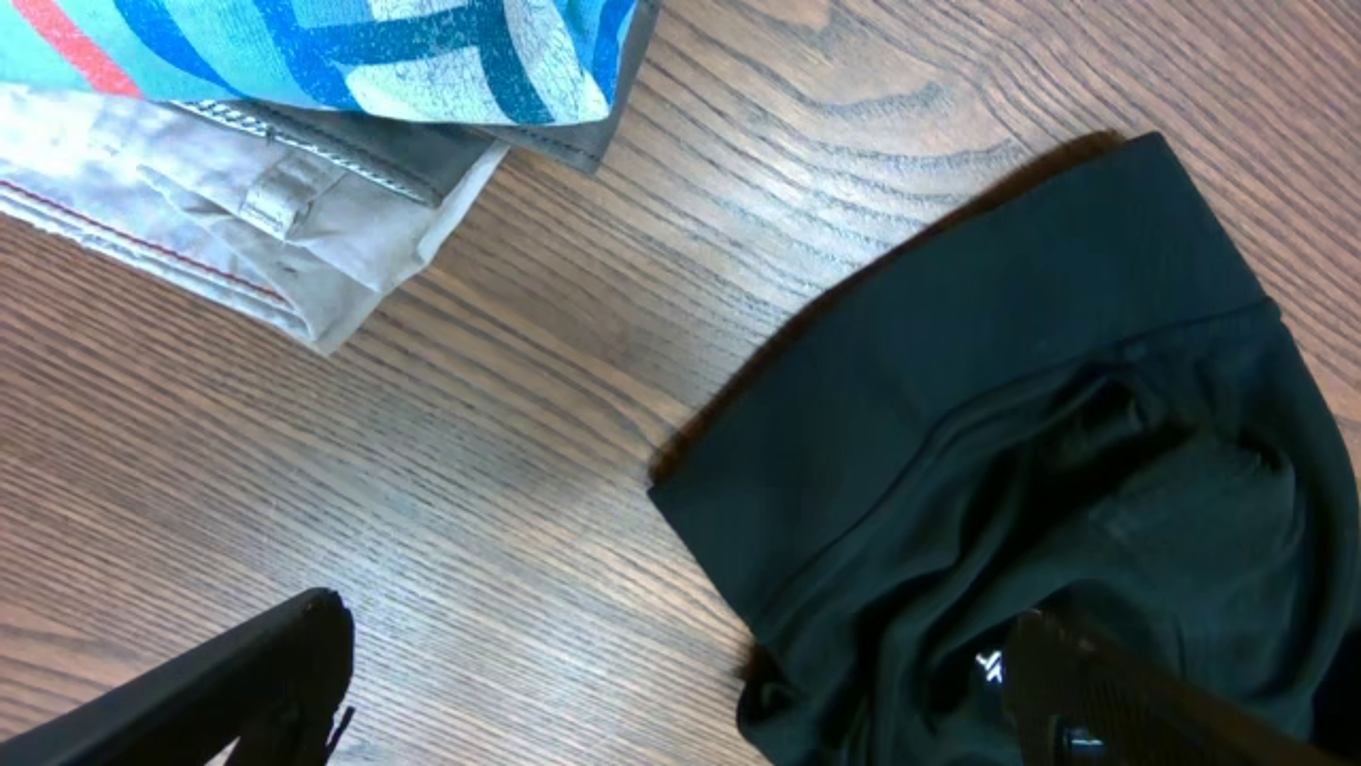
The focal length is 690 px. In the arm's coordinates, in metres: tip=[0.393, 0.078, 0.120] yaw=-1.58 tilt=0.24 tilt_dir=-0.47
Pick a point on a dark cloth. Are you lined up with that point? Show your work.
Dark cloth: pixel (1032, 435)
Where the gripper would land: (636, 396)
Error right in the picture ~ 0.123 m
Error up in the picture ~ -0.010 m
Picture right, in the arm's axes = (cos(yaw), sin(yaw)) = (cos(-1.58), sin(-1.58)) = (-0.009, -1.000)
Picture up, in the arm's axes = (-sin(yaw), cos(yaw)) = (1.000, -0.009)
Move = error right * picture right + error up * picture up = 0.123 * (-0.009, -1.000) + (-0.010) * (1.000, -0.009) = (-0.011, -0.123) m
Goal = tip + move = (0.393, 0.078) + (-0.011, -0.123) = (0.382, -0.045) m
Length of the move = sqrt((-0.011)**2 + (-0.123)**2) = 0.123 m
Lined up (within 0.02 m)? 0.123 >= 0.02, so no
